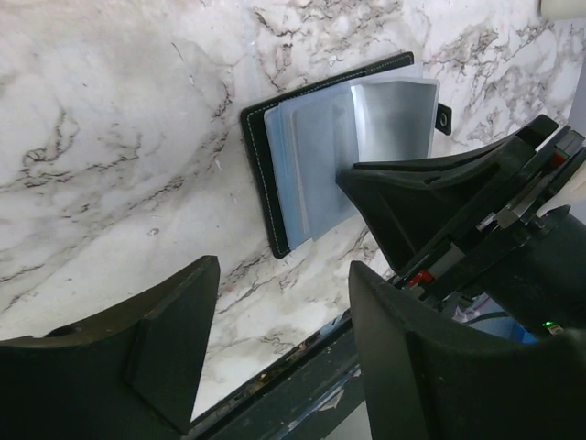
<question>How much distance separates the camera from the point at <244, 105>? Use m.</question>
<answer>The depth is 0.202 m.</answer>
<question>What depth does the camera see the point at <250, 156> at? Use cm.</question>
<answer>21.1 cm, roughly.</answer>
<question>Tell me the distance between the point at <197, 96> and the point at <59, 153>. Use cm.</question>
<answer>I'd say 6.9 cm.</answer>
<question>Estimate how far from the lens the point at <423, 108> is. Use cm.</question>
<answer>Approximately 25.0 cm.</answer>
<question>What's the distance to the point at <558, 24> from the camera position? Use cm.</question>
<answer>Its depth is about 43.8 cm.</answer>
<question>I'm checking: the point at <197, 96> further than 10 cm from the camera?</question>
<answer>Yes.</answer>
